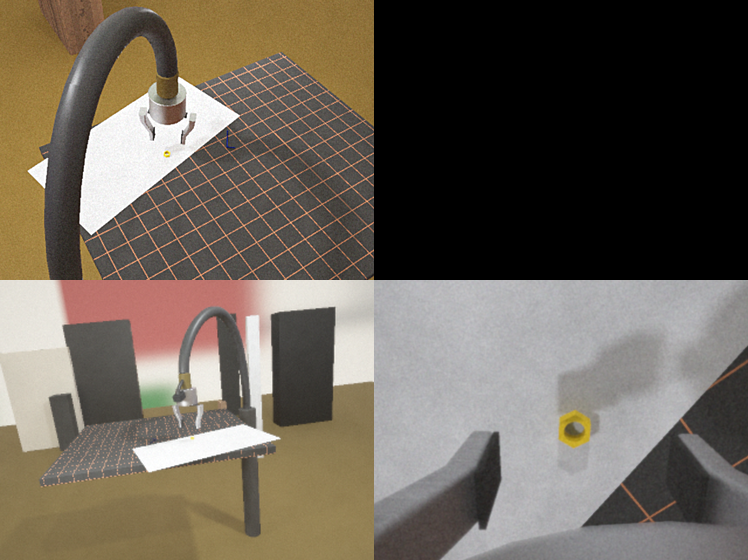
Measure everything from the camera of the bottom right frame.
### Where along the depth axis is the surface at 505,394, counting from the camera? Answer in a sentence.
The range from the camera to the surface at 505,394 is 18.0 cm.

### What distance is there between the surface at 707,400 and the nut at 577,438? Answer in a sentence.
The surface at 707,400 and the nut at 577,438 are 6.9 cm apart.

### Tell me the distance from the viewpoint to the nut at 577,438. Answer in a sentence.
Looking through the camera, the nut at 577,438 is about 18.3 cm away.

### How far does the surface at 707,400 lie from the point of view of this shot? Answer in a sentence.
The distance from the camera to the surface at 707,400 is 18.0 cm.

